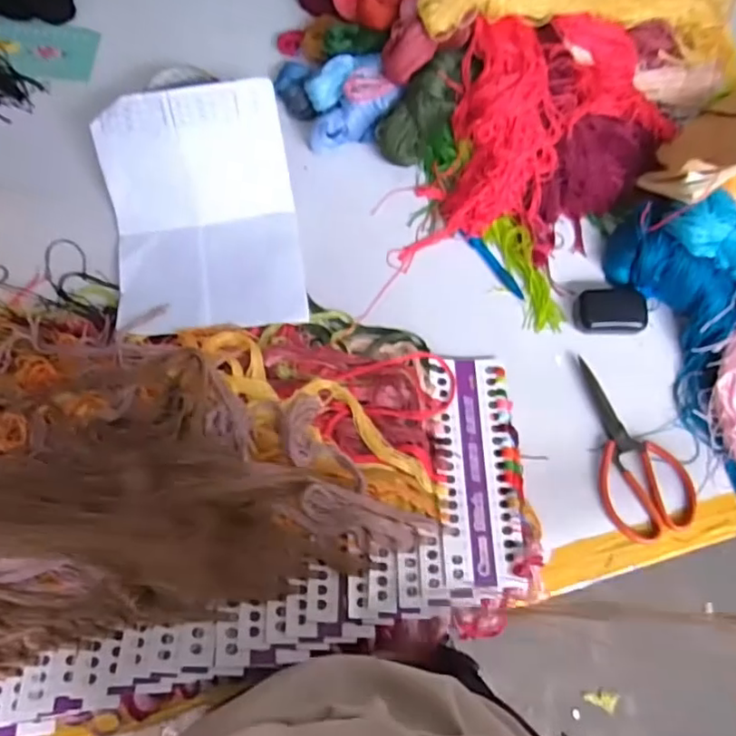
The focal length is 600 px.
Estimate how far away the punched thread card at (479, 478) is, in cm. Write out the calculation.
Endpoints: (468, 357), (488, 597)
Physical size ≈ 25.4 cm
Size in pixels = √((488 - 468)² + (597 - 357)²) = 241 px
Distance = focal length · physical size / size in pixels = 600 · 25.4 / 241 = 63.2 cm
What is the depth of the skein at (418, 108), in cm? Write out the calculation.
Endpoints: (462, 51), (387, 160)
Physical size ≈ 15.6 cm
Size in pixels = √((462 - 387)² + (160 - 51)²) = 132 px
Distance = focal length · physical size / size in pixels = 600 · 15.6 / 132 = 70.9 cm
